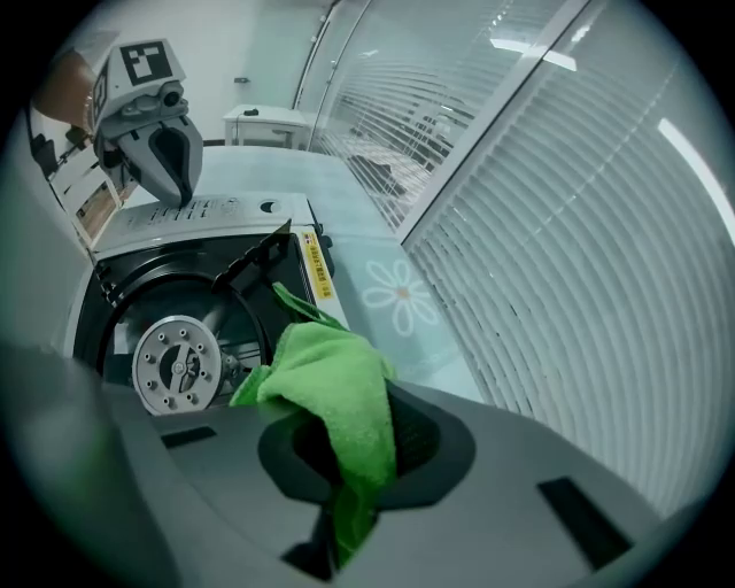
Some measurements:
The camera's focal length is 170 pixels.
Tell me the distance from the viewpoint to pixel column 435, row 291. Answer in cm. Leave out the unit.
34.3
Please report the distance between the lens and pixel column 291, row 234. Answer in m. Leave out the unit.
0.159
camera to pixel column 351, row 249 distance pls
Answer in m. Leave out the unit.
0.307
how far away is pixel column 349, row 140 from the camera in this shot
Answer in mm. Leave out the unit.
564
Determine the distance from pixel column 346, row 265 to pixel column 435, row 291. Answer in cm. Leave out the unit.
18.9
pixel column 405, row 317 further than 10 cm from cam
Yes.
